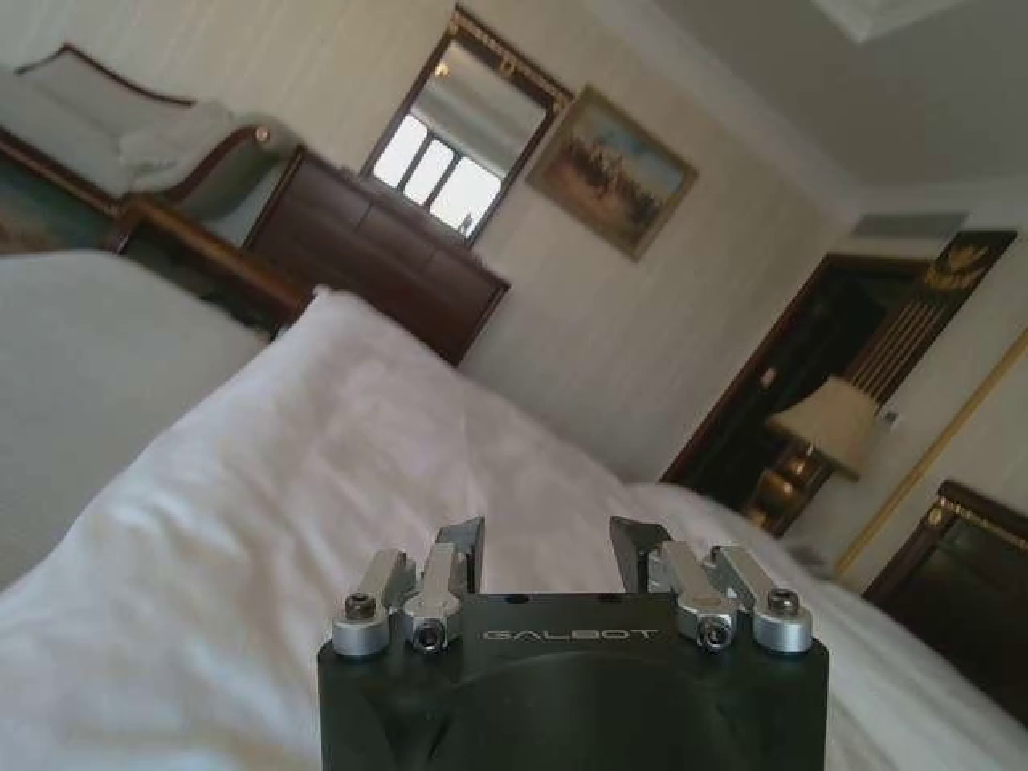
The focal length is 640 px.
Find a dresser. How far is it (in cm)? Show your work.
Location: (333, 228)
Opposite edges: (272, 196), (488, 316)
Span in the image = sqrt((488 - 272)**2 + (316 - 196)**2) = 247 px
True span ~ 111.5 cm
Depth = focal length * true span / span in the image = 640 * 111.5 / 247 = 288.9 cm
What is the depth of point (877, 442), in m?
2.66
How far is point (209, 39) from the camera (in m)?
3.03
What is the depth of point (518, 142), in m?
3.32
